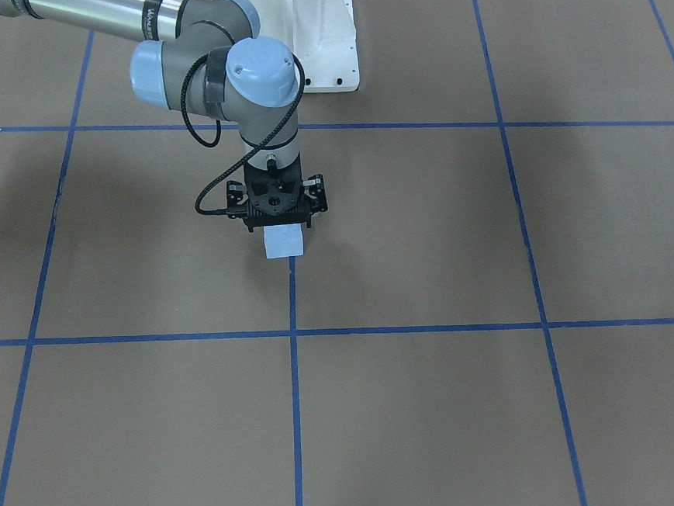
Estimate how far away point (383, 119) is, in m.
1.015
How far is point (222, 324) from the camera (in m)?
0.838
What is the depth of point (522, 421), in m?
0.792
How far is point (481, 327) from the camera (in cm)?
85.1
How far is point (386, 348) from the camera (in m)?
0.830
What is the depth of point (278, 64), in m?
0.580
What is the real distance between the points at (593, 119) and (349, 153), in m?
0.487
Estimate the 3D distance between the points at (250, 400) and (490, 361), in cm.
37.2
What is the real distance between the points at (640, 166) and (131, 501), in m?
1.029
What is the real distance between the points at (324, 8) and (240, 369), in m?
0.670
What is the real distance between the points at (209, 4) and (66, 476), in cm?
66.1
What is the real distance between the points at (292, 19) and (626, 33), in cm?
72.6
